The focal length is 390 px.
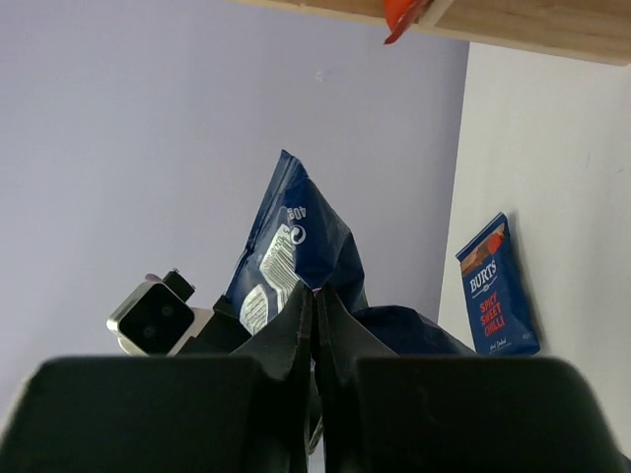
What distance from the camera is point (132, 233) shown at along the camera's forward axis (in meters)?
0.73

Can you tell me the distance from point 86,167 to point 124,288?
24.0 centimetres

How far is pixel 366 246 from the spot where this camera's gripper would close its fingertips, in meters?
0.63

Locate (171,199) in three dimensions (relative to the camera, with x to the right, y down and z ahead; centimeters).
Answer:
(-28.4, -7.9, 73.7)

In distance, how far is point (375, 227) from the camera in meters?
0.77

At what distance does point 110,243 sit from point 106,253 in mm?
20

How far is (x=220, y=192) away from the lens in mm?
743

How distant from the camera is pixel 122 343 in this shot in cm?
25.9

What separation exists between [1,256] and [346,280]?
0.83 m

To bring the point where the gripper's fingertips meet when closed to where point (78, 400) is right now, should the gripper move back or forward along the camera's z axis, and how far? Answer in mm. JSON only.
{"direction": "back", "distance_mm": 118}

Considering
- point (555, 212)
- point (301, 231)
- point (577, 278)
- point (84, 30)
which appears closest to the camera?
point (301, 231)

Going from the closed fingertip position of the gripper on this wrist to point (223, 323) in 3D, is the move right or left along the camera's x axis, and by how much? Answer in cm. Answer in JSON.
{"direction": "left", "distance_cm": 6.3}

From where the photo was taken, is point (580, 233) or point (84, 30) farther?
point (84, 30)

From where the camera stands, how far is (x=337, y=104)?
758 mm

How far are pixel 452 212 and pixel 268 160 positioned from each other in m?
0.36

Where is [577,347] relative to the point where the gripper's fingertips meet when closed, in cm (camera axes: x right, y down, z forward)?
(26.8, 9.1, 24.5)

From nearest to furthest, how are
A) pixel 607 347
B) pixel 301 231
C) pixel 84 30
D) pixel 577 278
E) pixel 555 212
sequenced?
pixel 301 231 → pixel 607 347 → pixel 577 278 → pixel 555 212 → pixel 84 30

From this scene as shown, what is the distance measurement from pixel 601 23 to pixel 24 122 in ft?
2.91

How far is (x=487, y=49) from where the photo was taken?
2.155 ft

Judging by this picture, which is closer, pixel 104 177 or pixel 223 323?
pixel 223 323

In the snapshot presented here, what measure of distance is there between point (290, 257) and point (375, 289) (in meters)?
0.65

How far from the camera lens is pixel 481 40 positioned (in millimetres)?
359

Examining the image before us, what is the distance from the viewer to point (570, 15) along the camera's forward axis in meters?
0.36

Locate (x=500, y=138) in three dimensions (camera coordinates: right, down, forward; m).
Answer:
(0.277, -0.156, 0.586)

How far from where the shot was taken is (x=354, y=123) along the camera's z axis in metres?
0.76

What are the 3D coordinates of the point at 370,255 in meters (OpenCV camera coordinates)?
(0.101, 0.030, 0.773)

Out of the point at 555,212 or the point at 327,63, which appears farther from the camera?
the point at 327,63
